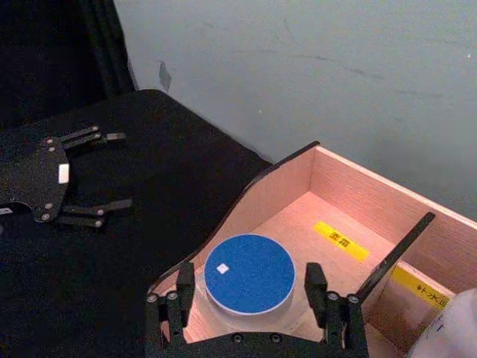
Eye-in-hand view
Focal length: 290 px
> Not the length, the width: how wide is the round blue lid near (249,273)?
4.6 cm, roughly.
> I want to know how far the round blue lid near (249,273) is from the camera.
Close to 14.9 cm.
